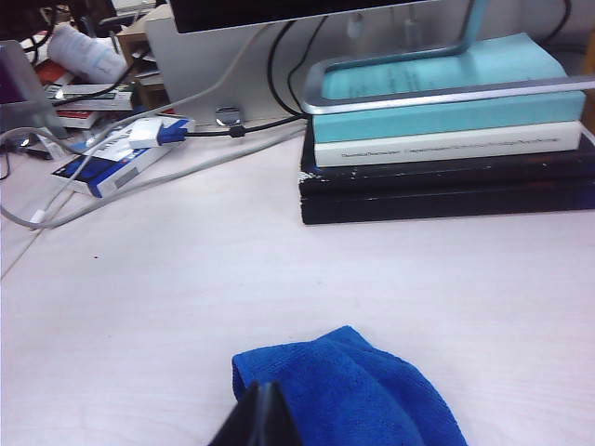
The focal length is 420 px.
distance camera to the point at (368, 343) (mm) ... 315
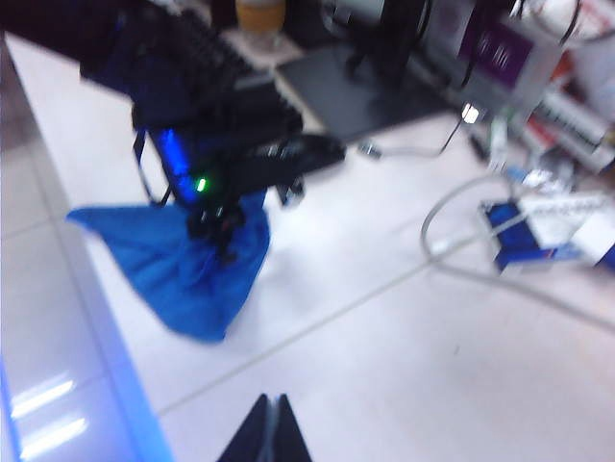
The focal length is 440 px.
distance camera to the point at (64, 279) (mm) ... 1308
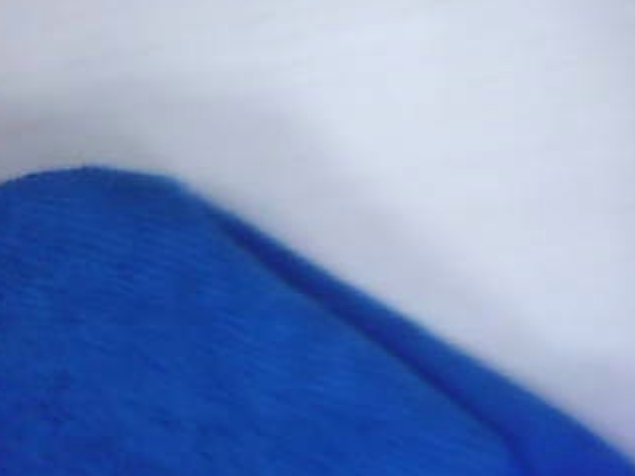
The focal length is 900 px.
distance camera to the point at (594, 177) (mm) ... 232
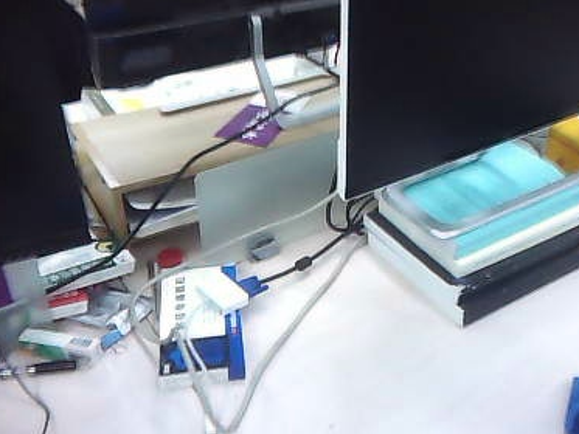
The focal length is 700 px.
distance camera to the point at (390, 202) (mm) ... 962
